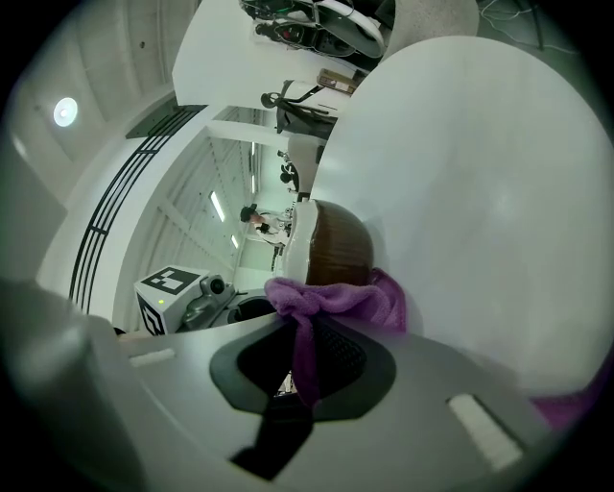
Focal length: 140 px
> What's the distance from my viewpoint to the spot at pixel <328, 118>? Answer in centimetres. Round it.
The spot at pixel <328, 118> sits about 116 cm away.
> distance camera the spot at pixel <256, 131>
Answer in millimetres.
2058 mm, roughly.
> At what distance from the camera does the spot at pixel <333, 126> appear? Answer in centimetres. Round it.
Somewhere near 114 cm.
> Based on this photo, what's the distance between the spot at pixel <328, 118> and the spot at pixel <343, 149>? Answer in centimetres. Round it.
Looks like 142 cm.
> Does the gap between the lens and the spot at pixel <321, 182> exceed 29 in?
Nope
